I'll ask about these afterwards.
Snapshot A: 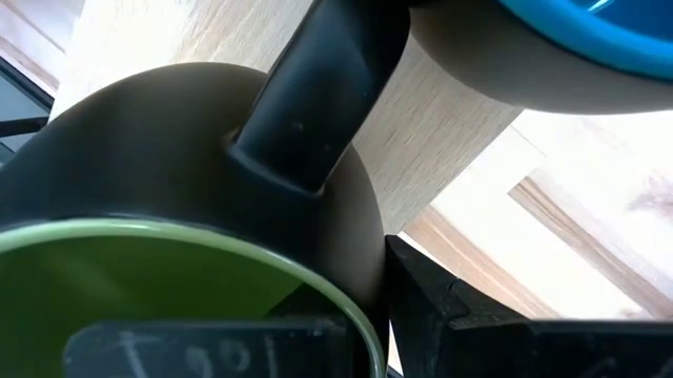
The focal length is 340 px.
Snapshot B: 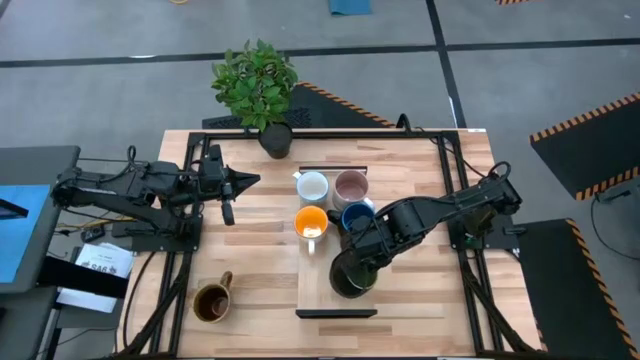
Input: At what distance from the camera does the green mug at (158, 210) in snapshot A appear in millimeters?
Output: 54 millimetres
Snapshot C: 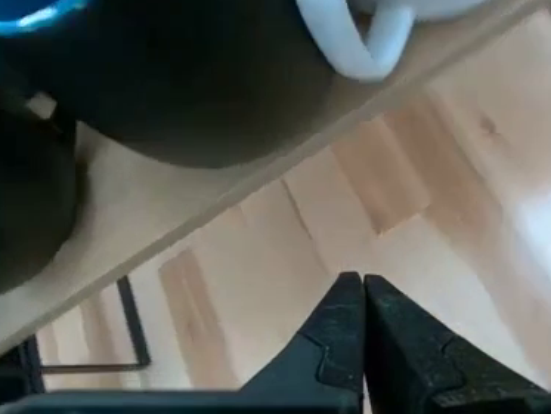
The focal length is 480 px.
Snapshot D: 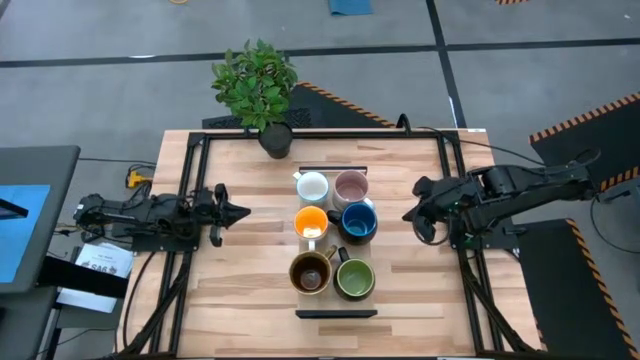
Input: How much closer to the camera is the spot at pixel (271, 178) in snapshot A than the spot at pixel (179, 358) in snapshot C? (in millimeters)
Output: 317 millimetres
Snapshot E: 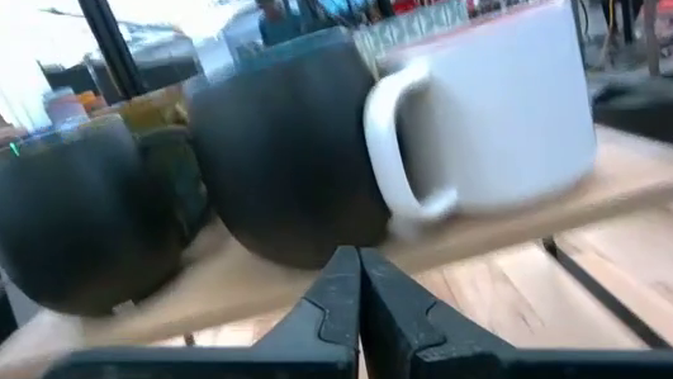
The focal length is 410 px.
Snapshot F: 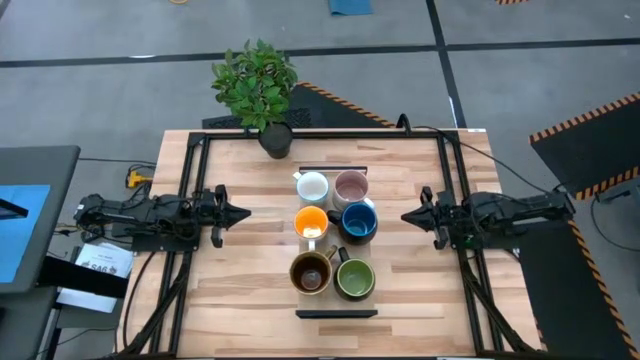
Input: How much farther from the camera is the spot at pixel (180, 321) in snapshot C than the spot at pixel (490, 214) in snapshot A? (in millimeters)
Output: 89 millimetres
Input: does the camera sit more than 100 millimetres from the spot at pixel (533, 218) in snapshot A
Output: yep
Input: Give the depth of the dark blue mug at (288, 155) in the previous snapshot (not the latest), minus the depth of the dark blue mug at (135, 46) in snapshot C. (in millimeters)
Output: 59 millimetres
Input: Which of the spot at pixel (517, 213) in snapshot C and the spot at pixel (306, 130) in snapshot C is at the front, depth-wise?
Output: the spot at pixel (306, 130) in snapshot C
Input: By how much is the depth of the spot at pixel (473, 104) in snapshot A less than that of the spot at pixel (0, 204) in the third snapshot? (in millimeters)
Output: 67 millimetres
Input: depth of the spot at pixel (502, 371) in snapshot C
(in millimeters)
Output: 60 millimetres
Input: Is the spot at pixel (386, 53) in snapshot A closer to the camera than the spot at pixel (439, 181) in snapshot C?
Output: yep
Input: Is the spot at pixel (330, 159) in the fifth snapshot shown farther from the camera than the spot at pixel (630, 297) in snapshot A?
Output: nope
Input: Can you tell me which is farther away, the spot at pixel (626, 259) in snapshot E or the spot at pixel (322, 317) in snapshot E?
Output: the spot at pixel (626, 259) in snapshot E
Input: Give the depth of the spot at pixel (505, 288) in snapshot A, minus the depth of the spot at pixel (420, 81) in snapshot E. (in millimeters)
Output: 131 millimetres
